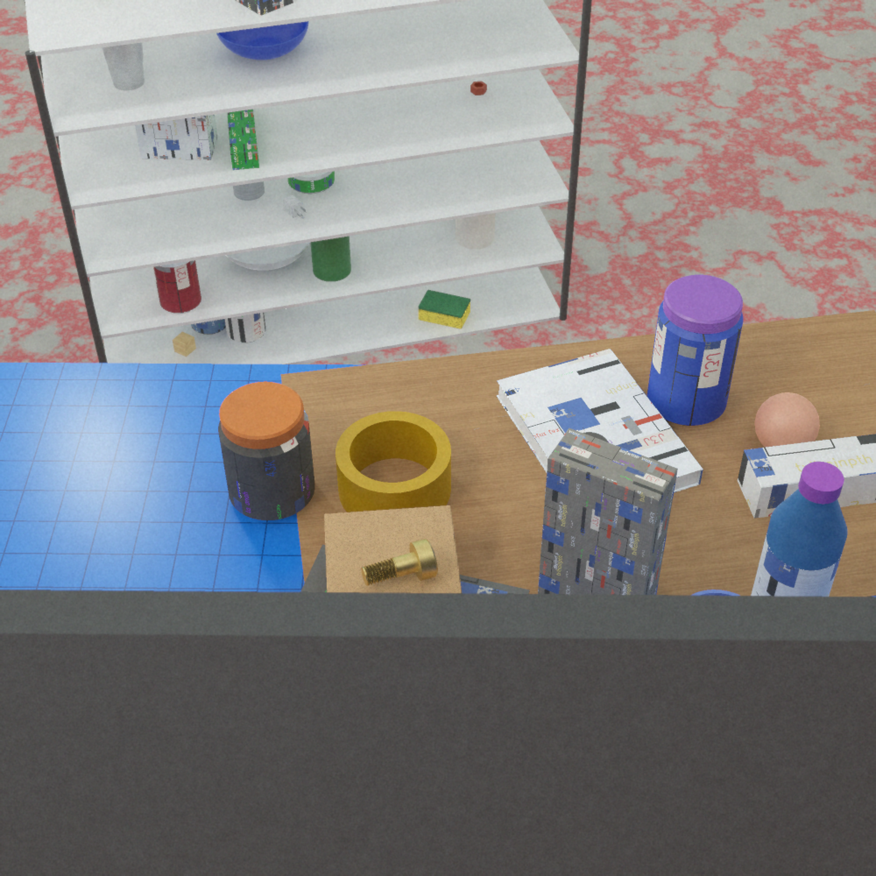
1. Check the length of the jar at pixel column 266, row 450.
0.119 meters.
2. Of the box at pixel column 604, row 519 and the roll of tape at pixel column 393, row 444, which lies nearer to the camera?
The box.
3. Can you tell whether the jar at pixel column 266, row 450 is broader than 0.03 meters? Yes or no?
Yes.
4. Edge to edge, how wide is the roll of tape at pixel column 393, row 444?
0.098 meters.
